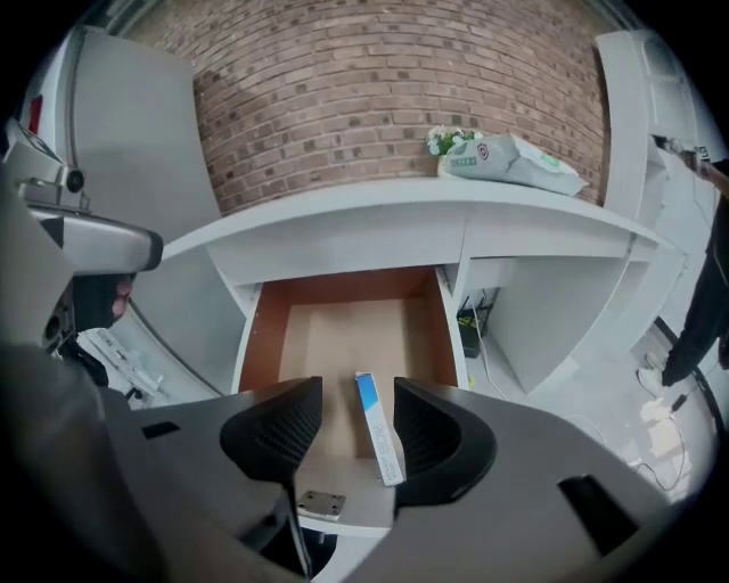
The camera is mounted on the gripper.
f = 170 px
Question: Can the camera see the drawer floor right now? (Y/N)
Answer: Y

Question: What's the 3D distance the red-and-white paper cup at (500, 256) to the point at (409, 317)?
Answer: I can't find the red-and-white paper cup in this picture.

